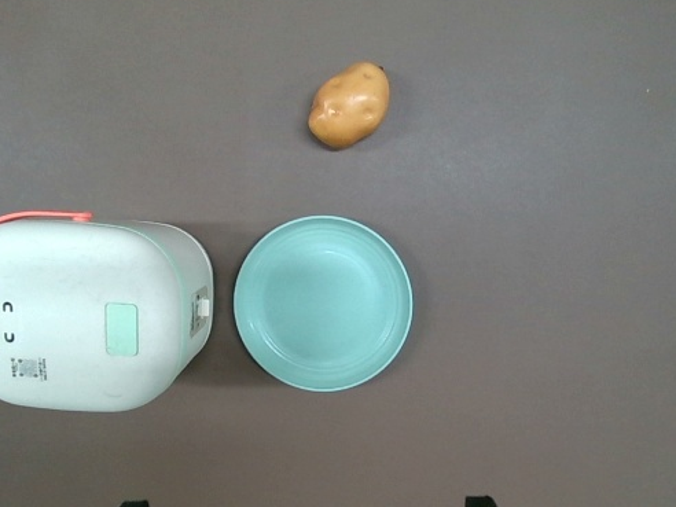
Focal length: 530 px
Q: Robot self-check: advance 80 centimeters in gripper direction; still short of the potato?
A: No
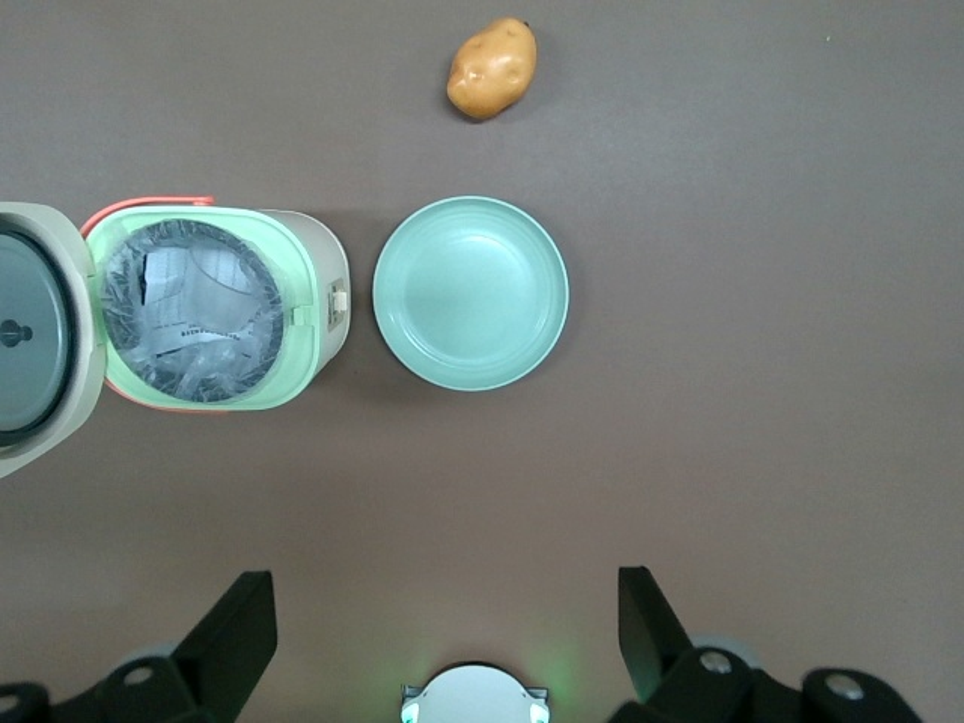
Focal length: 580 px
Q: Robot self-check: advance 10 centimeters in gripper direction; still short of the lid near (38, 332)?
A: Yes
